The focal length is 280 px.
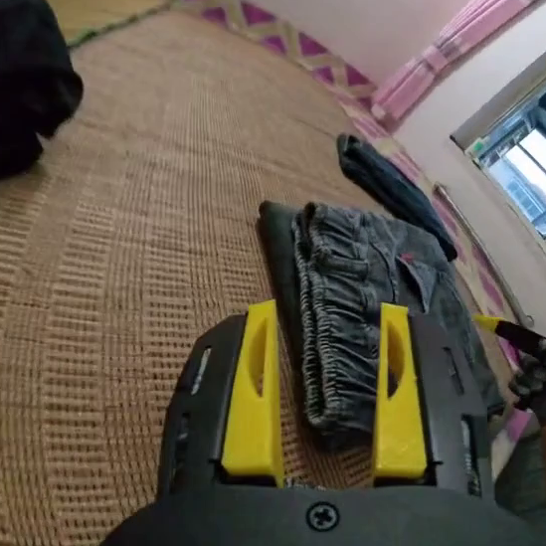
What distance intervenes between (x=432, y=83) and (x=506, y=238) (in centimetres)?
107.5

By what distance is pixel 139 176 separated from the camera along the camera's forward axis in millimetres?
248

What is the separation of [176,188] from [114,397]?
0.19 meters

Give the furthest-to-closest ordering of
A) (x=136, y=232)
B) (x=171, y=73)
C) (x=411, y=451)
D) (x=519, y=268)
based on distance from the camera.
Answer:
(x=519, y=268) > (x=171, y=73) > (x=136, y=232) > (x=411, y=451)

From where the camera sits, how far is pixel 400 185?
57.6 cm

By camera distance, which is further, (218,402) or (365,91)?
(365,91)

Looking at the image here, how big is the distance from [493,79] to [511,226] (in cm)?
89.2

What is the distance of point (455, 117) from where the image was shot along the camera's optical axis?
3.966 ft

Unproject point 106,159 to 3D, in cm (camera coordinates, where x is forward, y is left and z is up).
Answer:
(23.7, 16.1, 10.7)

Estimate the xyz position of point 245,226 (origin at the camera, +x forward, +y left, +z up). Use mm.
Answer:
(282, 29, 46)

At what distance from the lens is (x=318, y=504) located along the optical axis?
44 millimetres

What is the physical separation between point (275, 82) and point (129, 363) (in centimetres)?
89.2

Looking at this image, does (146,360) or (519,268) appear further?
(519,268)

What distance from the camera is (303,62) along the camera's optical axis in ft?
4.74

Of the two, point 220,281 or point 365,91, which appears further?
point 365,91

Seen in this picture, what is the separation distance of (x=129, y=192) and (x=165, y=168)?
5.6cm

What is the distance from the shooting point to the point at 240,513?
4.4 centimetres

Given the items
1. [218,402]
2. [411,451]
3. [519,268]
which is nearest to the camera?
[411,451]

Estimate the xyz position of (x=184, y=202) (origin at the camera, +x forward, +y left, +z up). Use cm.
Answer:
(25.8, 8.4, 6.6)

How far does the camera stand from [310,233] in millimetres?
247

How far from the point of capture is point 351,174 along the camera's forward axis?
1.753 ft

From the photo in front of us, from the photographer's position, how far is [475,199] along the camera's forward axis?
3.587 ft

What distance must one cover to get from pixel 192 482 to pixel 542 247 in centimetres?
138.6
